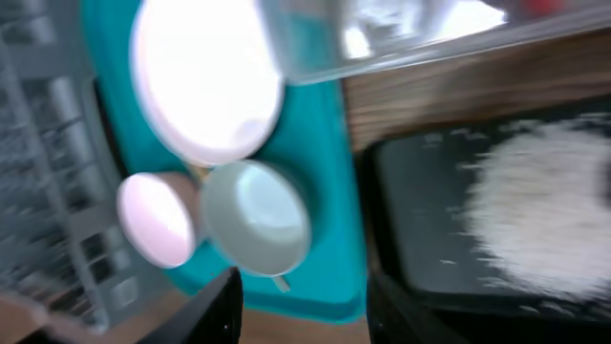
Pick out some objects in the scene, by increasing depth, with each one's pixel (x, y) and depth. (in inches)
white rice pile: [537, 205]; 8.8 in
clear plastic container: [313, 40]; 9.9 in
black tray: [416, 185]; 10.3 in
teal tray: [309, 137]; 11.6 in
white plate: [206, 79]; 12.6 in
gray dish rack: [93, 149]; 14.9 in

